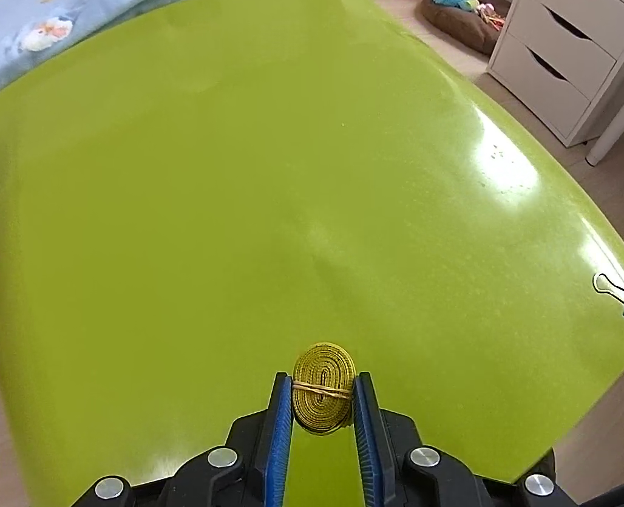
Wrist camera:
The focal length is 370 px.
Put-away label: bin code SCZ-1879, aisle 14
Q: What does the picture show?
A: A gripper with blue-lined jaws holds a coiled yellow strip over a shiny green surface, with a white drawer unit and wooden-looking floor behind.
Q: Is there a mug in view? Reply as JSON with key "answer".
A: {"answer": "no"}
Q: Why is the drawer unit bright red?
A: The drawer unit isn't red; it's white.
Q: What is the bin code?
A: SCZ-1879
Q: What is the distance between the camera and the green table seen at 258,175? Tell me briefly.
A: Looks like 0.238m.
